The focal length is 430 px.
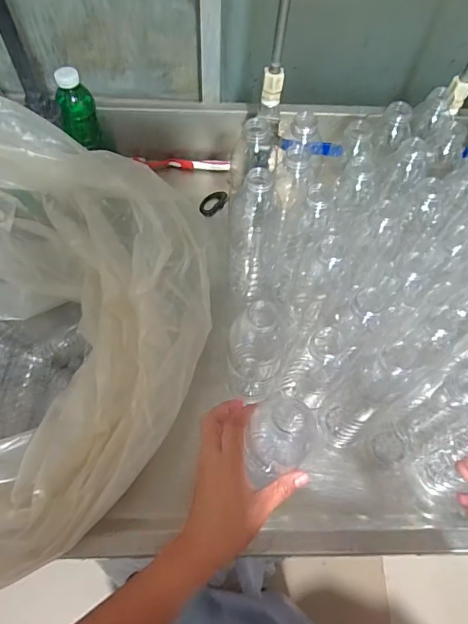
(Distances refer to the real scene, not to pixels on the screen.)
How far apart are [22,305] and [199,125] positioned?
0.395 meters

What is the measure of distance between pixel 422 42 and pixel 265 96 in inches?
12.22

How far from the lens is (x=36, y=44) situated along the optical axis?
71.3 cm

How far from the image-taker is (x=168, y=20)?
681 millimetres

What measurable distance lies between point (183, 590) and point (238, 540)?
6.2 cm

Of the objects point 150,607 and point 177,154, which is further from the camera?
point 177,154

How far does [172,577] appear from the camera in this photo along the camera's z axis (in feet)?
1.213

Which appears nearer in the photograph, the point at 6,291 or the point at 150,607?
the point at 150,607

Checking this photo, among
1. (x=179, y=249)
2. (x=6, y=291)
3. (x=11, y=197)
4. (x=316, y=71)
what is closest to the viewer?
(x=179, y=249)

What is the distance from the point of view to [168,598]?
1.195 ft

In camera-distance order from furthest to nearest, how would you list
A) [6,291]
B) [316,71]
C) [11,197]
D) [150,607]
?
[316,71] > [6,291] > [11,197] > [150,607]

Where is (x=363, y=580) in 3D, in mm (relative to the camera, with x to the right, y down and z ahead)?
(362, 752, 1213)

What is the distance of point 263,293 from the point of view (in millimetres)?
615

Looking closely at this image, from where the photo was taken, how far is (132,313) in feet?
1.616

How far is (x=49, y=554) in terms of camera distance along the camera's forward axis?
1.359 feet

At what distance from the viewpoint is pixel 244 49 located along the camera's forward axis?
0.686 metres

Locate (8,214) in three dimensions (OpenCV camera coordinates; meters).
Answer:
(-0.257, -0.111, 0.494)

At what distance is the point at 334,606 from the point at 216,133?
4.055ft

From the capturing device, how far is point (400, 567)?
1.218 m

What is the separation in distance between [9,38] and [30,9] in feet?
0.762

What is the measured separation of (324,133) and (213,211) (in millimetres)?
215

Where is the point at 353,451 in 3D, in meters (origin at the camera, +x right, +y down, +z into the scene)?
(0.148, 0.172, 0.537)

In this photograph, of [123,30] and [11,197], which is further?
[123,30]
